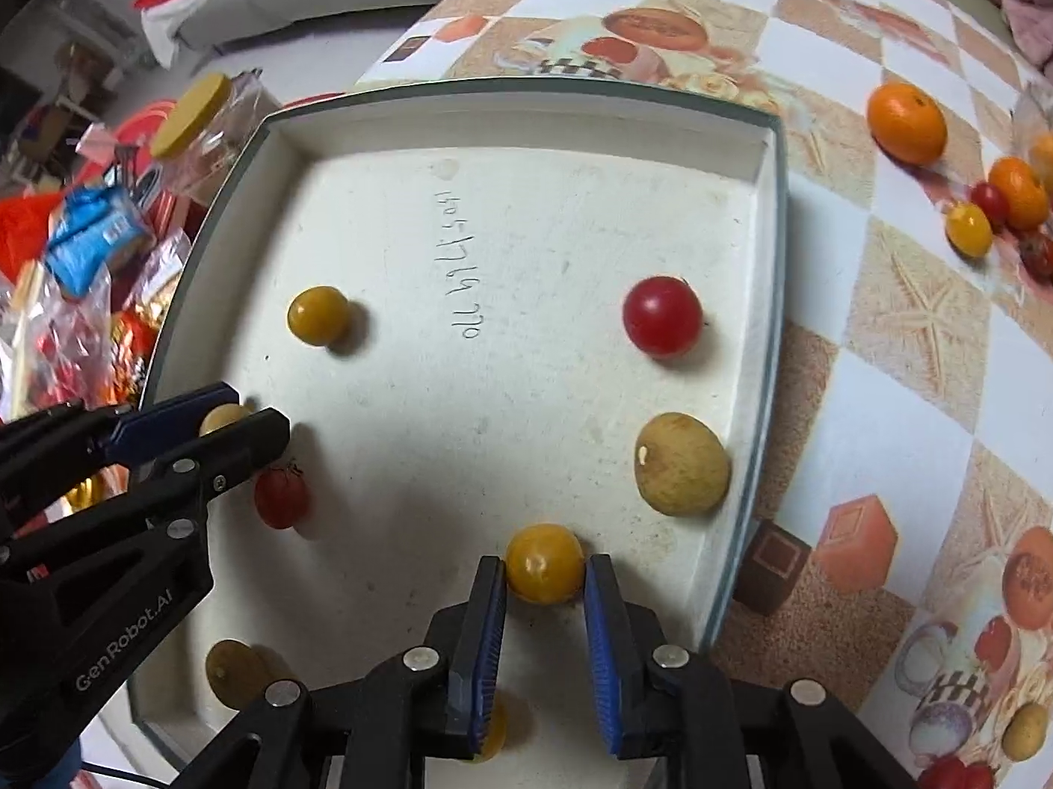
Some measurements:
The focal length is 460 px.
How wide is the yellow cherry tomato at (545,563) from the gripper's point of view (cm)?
2.1 cm
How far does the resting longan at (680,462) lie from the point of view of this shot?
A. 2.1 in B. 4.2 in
B
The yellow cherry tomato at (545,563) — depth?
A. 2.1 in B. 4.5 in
B
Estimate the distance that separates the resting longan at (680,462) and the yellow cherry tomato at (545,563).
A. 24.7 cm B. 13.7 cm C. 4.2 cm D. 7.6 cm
C
